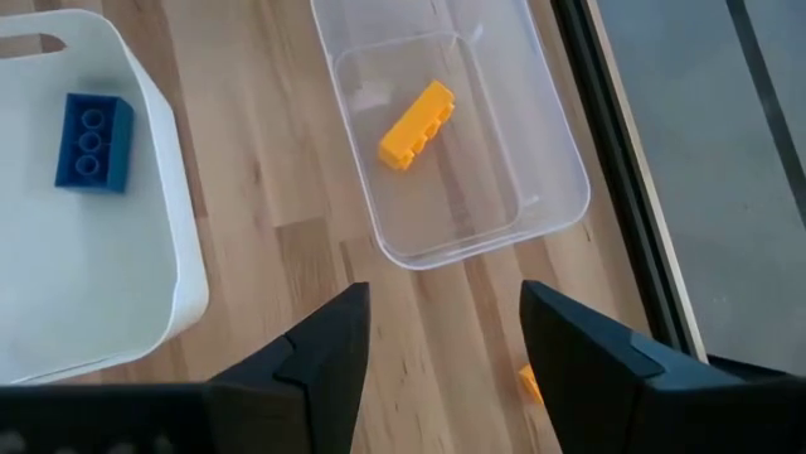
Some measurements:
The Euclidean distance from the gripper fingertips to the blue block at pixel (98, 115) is 291 millimetres.
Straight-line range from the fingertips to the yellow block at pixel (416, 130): 210 millimetres.
